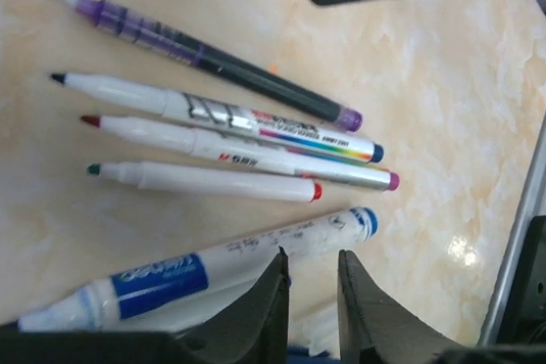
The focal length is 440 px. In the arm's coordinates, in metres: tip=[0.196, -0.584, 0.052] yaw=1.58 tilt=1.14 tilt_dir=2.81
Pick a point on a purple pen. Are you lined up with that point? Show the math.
Purple pen: at (112, 17)
Where the gripper would land if lowered straight down: (286, 263)
Gap right in the image ≈ -0.066 m
Gap up in the image ≈ 0.076 m
Image right, in the arm's axes = (cos(yaw), sin(yaw)) = (cos(1.58), sin(1.58)) = (-0.009, 1.000)
Image up, in the arm's axes = (-sin(yaw), cos(yaw)) = (-1.000, -0.009)
Move = gap right × image right + gap up × image up = -0.066 × (-0.009, 1.000) + 0.076 × (-1.000, -0.009) = (-0.075, -0.067) m
Goal = tip + move = (0.196, -0.584) + (-0.075, -0.067) = (0.121, -0.651) m
Distance to move = √((-0.075)² + (-0.067)²) = 0.101 m
Lined up (within 0.02 m)? 0.101 ≥ 0.02, so no
